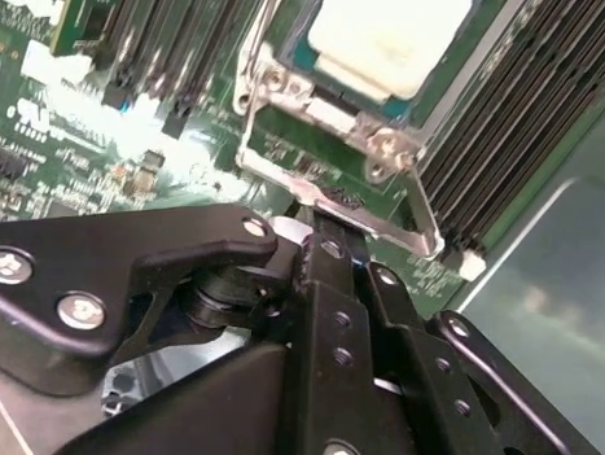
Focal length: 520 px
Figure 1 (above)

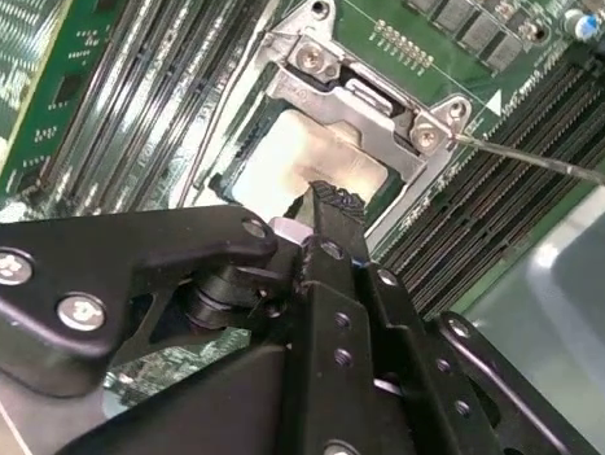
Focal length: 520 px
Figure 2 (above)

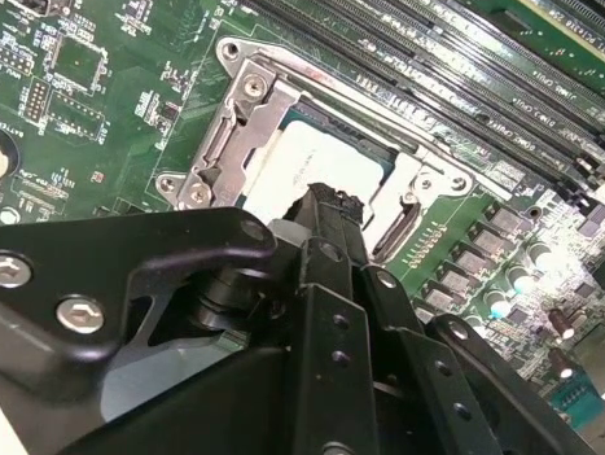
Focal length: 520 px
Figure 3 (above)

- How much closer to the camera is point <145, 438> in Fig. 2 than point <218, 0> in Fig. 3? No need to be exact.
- 11cm
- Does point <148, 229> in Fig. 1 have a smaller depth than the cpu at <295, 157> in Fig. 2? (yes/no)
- Yes
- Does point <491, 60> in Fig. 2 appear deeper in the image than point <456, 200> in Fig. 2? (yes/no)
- No
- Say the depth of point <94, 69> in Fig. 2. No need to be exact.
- 16cm
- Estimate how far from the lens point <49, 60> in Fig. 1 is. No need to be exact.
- 17cm
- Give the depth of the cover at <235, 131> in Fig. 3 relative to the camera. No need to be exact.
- 18cm
